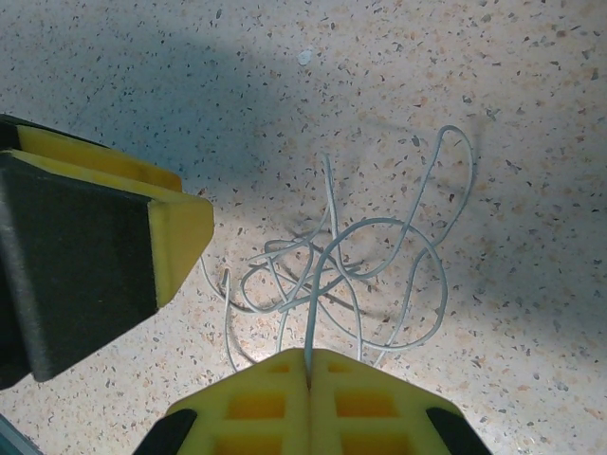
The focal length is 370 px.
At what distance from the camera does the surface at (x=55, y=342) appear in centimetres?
Somewhere near 10cm.

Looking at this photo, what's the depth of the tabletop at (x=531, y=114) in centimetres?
It's 15cm away.

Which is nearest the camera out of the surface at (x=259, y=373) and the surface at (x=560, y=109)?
the surface at (x=259, y=373)

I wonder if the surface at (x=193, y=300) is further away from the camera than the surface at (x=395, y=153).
Yes

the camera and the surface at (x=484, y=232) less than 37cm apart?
Yes

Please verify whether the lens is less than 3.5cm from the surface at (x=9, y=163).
No

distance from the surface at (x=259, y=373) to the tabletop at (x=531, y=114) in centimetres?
approx 14cm

